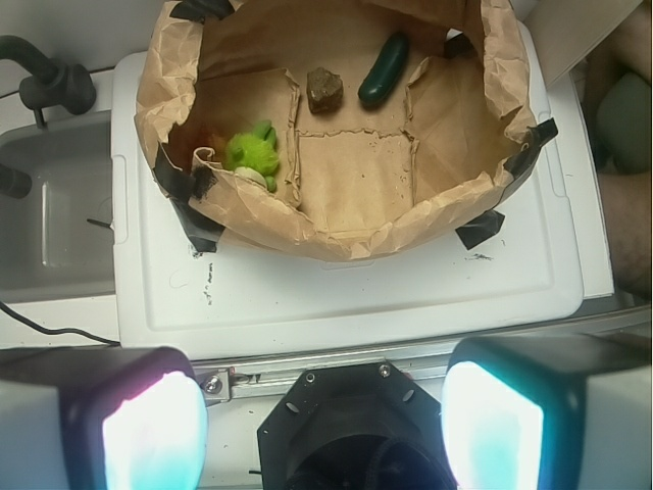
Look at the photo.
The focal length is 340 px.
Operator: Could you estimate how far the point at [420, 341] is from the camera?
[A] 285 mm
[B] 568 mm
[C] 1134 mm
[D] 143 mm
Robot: A
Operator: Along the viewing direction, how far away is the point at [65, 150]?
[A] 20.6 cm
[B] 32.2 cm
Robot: B
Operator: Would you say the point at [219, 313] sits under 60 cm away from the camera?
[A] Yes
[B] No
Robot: A
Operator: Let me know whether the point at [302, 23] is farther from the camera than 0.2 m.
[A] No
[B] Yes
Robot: B
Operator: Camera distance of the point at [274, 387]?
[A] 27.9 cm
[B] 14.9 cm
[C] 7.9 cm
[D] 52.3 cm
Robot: A
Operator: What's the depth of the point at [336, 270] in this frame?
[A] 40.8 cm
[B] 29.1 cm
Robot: B
